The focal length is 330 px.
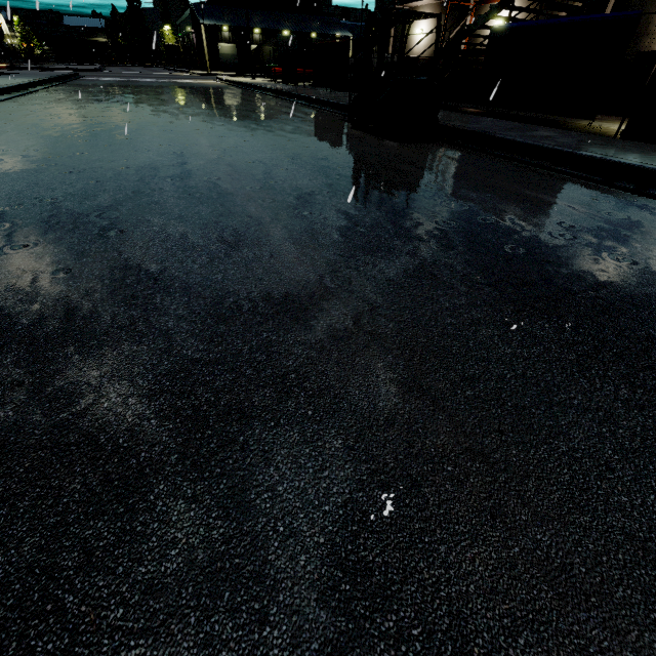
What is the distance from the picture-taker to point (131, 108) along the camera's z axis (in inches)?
430

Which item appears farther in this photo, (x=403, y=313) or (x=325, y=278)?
(x=325, y=278)

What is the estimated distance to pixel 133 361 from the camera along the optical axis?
68.5 inches

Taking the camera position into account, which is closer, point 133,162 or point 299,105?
point 133,162

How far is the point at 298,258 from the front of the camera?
2.74 meters

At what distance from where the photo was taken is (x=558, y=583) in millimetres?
1037

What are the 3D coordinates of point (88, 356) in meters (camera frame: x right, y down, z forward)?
(-1.28, 0.15, 1.76)

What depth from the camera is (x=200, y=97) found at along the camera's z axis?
1513 centimetres

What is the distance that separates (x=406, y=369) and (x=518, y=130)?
28.7 ft

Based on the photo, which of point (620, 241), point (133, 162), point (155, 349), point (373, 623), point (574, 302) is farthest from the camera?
point (133, 162)

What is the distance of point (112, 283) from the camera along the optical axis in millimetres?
2336

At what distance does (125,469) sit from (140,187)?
401cm

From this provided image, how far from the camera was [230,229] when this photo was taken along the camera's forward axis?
318cm

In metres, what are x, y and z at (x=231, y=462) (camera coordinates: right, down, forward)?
(-0.39, 0.54, 1.31)

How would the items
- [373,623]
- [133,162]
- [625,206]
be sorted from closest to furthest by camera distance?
[373,623] < [625,206] < [133,162]

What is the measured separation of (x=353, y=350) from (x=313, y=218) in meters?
2.08

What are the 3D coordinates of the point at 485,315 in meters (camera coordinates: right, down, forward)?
(1.05, -0.09, 2.19)

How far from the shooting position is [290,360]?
1.79 meters

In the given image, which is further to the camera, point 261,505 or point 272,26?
point 272,26

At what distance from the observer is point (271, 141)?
6.93m

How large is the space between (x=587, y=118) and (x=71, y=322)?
11429 millimetres

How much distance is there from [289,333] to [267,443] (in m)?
0.73

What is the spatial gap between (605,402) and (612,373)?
27cm
